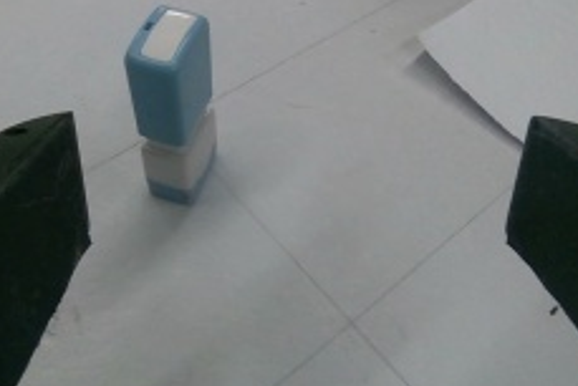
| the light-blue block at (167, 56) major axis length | 0.035 meters |
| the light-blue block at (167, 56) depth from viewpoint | 0.129 meters |
